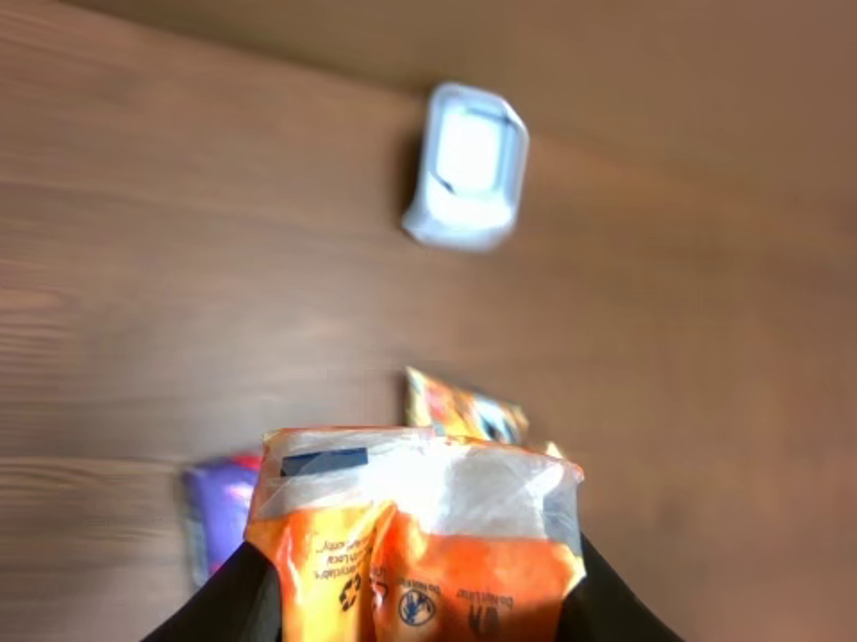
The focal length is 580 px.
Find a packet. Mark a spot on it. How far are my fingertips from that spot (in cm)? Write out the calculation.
Where the fingertips would meet: pixel (397, 527), depth ≈ 9.5 cm
Packet: pixel (415, 528), depth ≈ 7.8 cm
Ahead = object depth − fingertip depth = 7.8 − 9.5 = -1.7 cm
Right of the fingertips ≈ 0.2 cm
Down from the fingertips ≈ -0.6 cm
Total distance = √(ahead² + right² + down²) = √((-1.7)² + 0.2² + (-0.6)²) = 1.8 cm
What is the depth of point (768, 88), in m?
0.602
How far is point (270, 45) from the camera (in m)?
0.556
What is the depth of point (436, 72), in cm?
59.3
